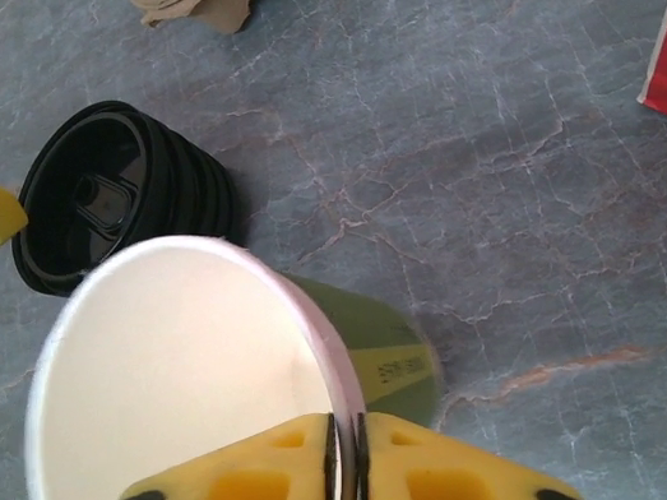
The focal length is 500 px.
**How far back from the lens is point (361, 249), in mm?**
236

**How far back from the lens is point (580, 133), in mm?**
201

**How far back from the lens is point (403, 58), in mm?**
244

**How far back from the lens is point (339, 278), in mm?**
238

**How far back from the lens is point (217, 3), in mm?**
260

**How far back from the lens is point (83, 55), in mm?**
362

